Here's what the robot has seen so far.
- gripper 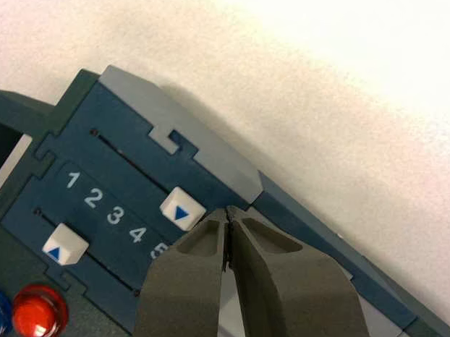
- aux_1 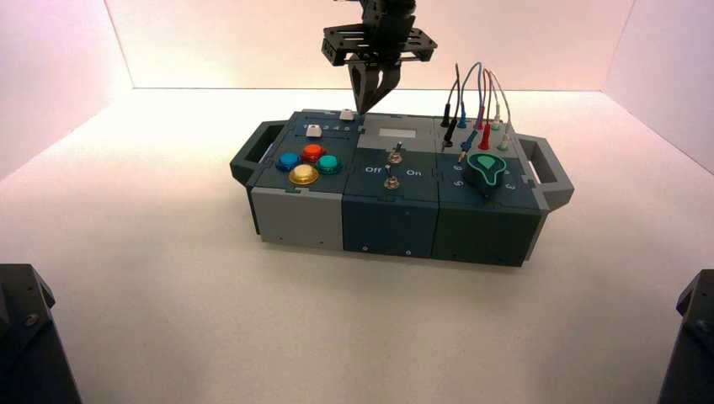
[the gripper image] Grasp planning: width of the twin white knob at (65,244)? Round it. 2 centimetres or so.
